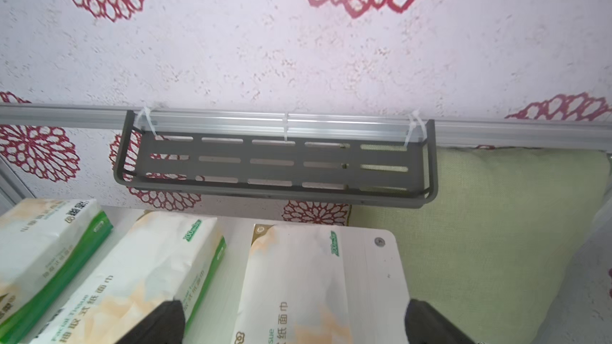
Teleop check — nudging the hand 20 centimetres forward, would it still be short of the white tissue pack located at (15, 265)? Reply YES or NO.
NO
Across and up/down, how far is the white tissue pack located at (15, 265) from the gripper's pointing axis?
To line the gripper up with the white tissue pack located at (15, 265) in its own frame, it should move 25.3 centimetres to the left and 7.4 centimetres down.
